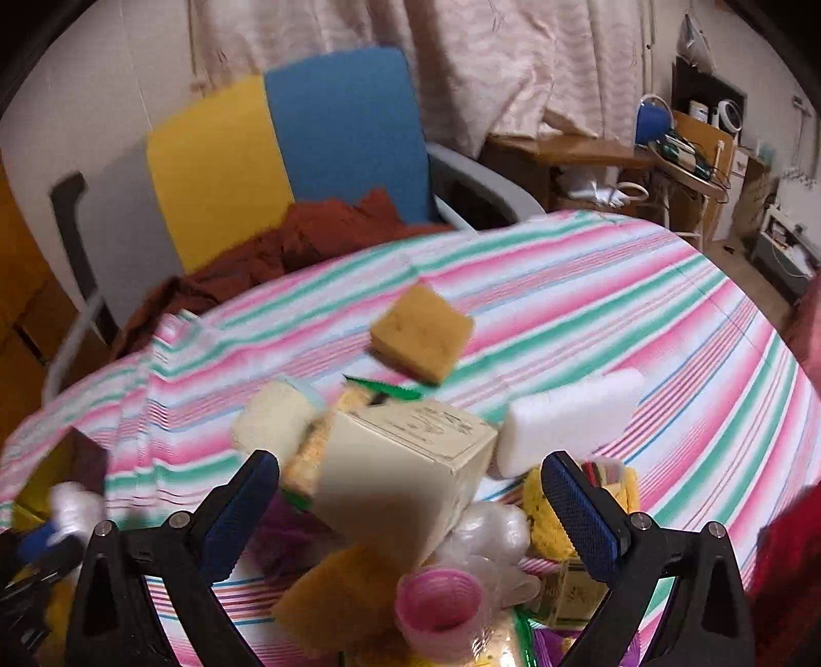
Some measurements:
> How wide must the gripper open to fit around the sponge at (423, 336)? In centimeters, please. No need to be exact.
7
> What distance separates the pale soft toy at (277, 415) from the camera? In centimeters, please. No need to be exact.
20
